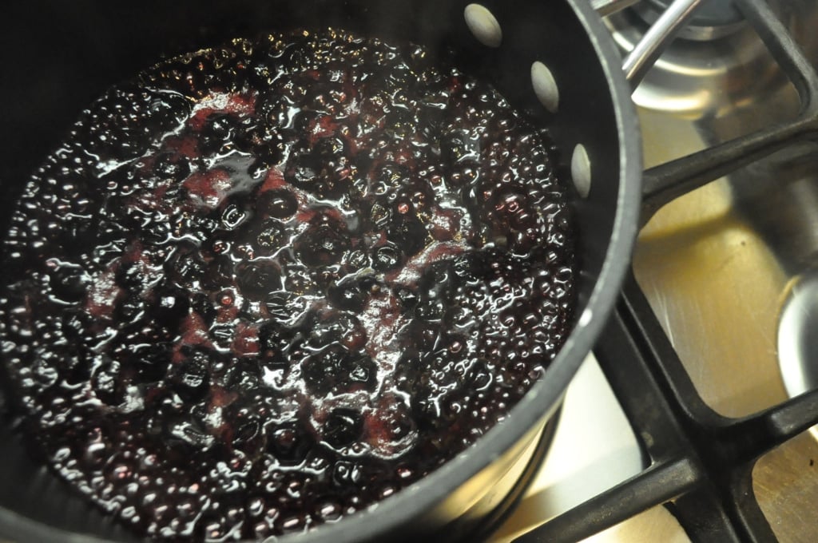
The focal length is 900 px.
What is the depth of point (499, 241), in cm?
24.7
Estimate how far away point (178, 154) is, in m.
0.263
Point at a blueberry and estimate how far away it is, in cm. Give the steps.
Position in the image: (322, 245)
Edges: (296, 251), (348, 238)
Apparent size = √((348 - 296)² + (251 - 238)²) = 54 px
Real size ≈ 1.5 cm
Depth = focal length × real size / apparent size = 900 × 1.5 / 54 = 25.0 cm
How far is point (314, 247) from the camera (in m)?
0.248
